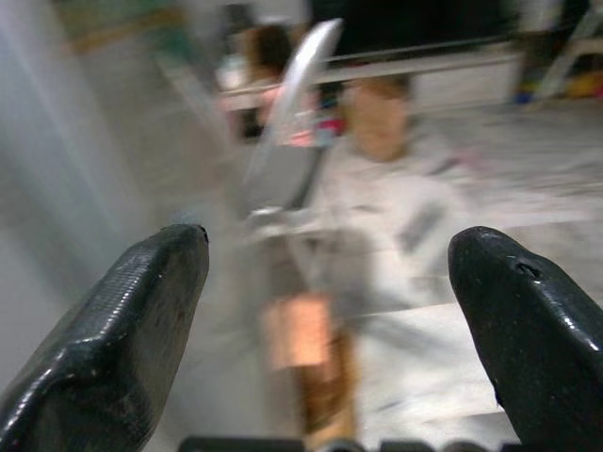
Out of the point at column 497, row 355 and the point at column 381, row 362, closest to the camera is the point at column 497, row 355.
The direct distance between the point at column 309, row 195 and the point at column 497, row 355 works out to 851 millimeters.
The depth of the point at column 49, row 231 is 193 millimeters.
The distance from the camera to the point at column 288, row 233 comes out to 903 millimeters.
